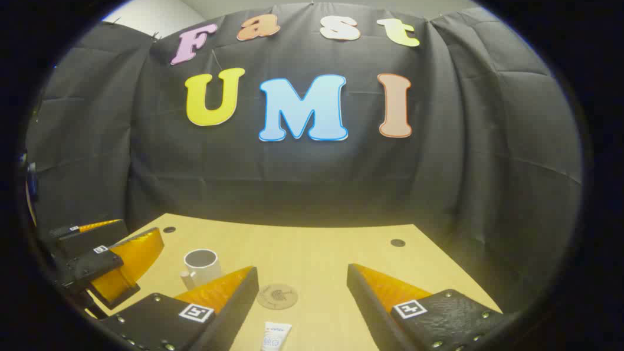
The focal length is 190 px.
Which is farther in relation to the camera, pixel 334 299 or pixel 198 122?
pixel 198 122

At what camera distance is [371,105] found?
68.0cm

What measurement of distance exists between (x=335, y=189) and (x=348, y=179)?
6.7 centimetres

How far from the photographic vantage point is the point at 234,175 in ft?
2.497

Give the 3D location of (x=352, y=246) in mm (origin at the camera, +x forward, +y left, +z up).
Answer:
(536, -127, -245)

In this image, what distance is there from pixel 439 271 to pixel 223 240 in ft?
2.145

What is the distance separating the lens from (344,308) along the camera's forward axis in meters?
0.283

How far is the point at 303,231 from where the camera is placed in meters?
0.638

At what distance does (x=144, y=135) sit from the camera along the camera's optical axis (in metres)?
0.706

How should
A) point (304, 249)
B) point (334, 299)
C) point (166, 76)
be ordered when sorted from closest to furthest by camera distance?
point (334, 299) → point (304, 249) → point (166, 76)

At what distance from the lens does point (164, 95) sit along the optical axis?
0.687m

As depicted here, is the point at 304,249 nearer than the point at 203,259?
No

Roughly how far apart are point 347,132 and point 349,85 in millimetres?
226

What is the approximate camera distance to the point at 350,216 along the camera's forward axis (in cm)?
76.0

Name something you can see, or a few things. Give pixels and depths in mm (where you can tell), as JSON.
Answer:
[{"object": "toothpaste tube", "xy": [272, 348]}, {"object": "white cup", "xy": [202, 266]}, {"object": "coaster", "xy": [277, 295], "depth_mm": 316}, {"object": "wooden desktop", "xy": [325, 248], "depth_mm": 529}]

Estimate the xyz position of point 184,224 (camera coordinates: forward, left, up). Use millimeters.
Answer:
(606, 506, -218)

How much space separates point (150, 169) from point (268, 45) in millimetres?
917

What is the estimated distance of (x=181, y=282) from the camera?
0.293 meters
